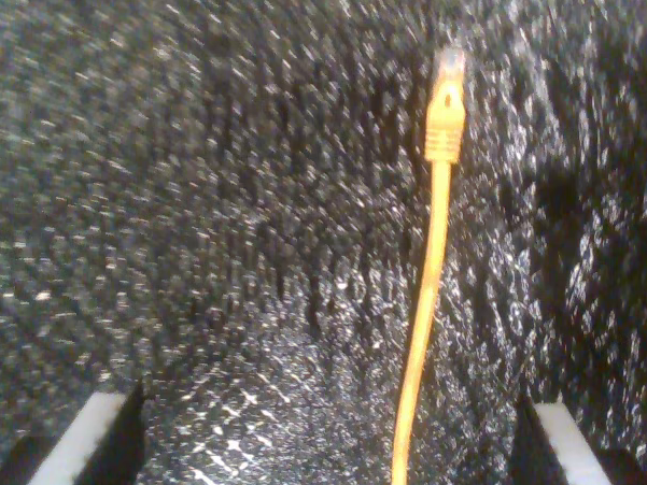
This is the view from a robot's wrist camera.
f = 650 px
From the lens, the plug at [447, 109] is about 8.4 inches away.
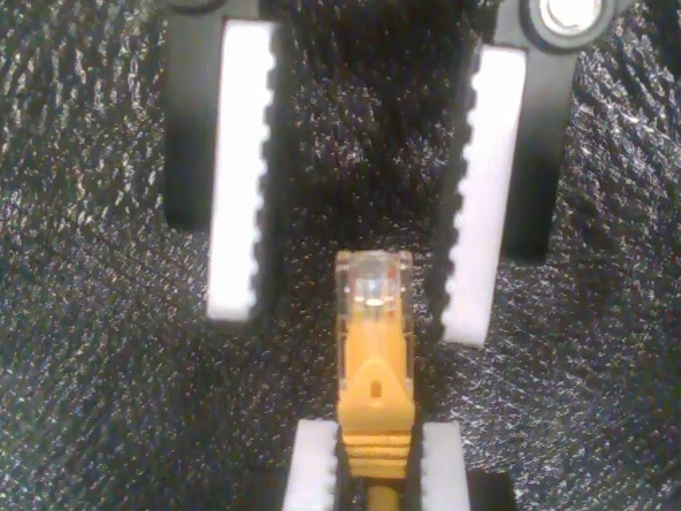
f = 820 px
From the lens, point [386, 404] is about 4.9 inches away.
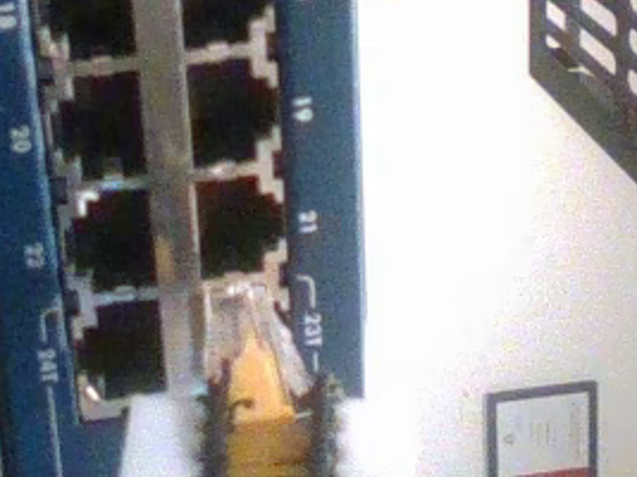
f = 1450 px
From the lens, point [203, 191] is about 6.4 inches away.
